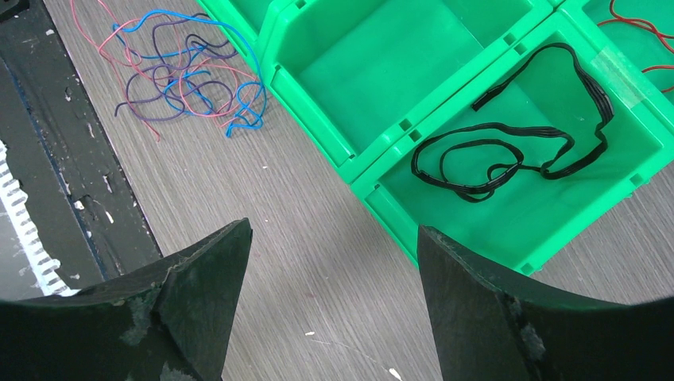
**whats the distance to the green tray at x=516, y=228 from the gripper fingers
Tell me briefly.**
From the fingertips, the distance to the green tray at x=516, y=228 comes to 18.5 centimeters.

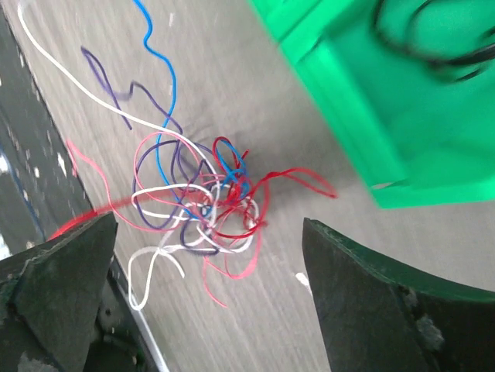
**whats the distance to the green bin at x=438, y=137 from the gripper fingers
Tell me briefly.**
From the fingertips, the distance to the green bin at x=438, y=137 comes to 17.3 centimeters.

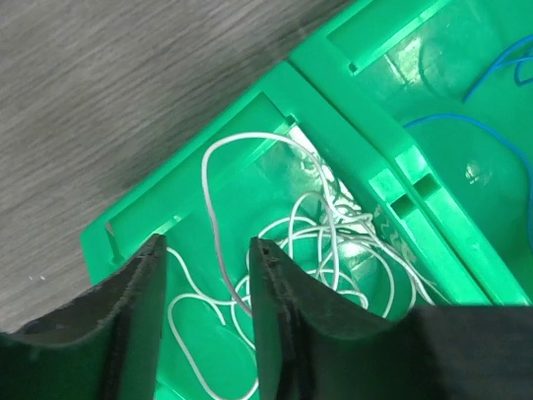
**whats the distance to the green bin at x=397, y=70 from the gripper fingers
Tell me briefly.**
From the fingertips, the distance to the green bin at x=397, y=70 comes to 12.6 centimeters.

